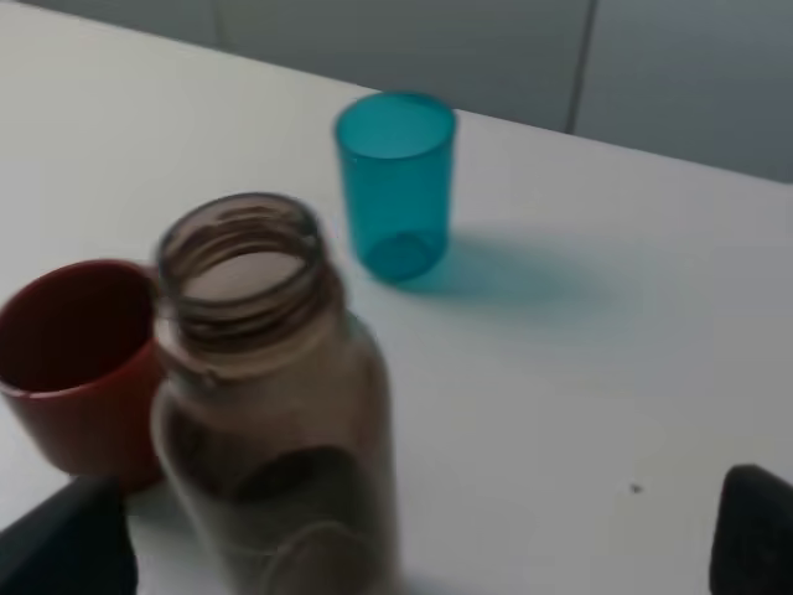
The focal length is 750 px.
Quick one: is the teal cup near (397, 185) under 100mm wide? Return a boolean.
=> true
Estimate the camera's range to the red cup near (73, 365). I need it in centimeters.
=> 36.3
